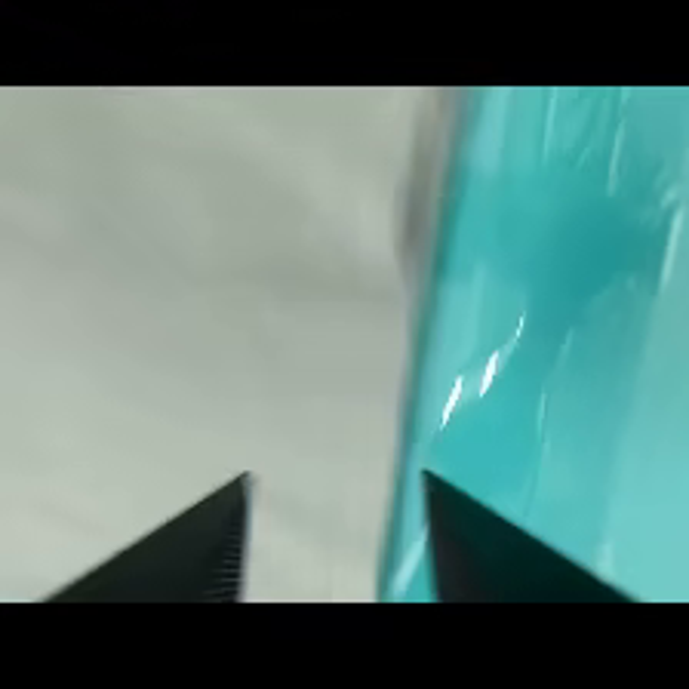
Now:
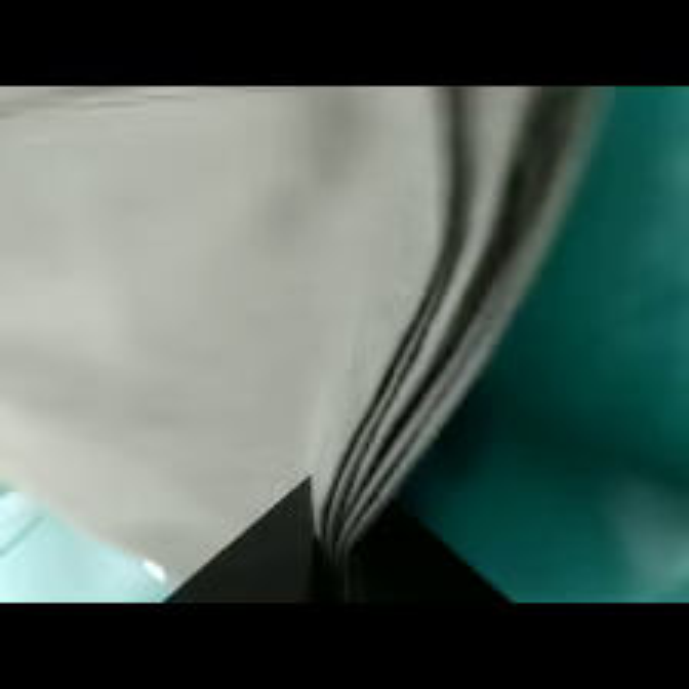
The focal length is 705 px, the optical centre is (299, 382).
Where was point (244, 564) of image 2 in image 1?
on the gripper
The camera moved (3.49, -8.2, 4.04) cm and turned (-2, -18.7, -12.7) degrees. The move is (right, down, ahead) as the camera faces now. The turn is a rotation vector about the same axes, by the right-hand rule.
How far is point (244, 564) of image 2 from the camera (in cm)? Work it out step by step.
In image 1: it moves with the camera, so can't triangulate
Depth by eye ~ 14.0 cm
